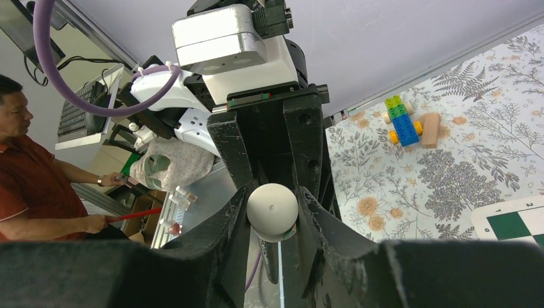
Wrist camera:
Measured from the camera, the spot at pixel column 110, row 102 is 0.627 m away.
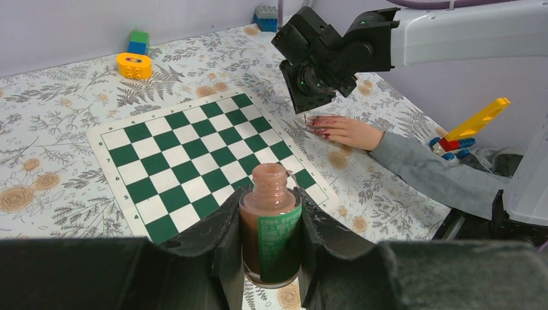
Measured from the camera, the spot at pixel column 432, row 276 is 0.031 m away.
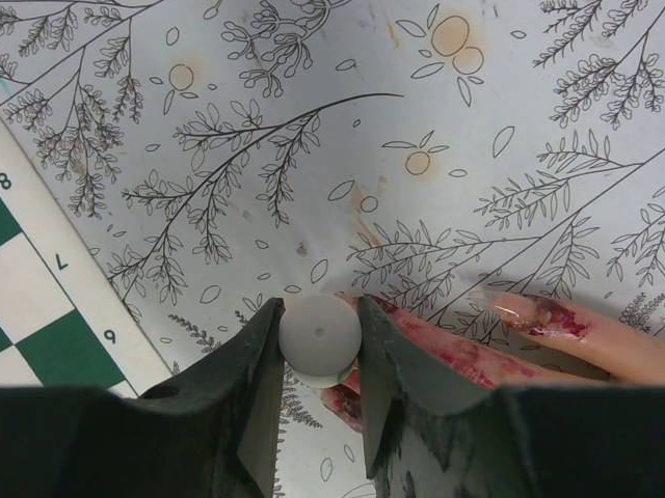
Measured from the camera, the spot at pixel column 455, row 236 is 0.165 m away.
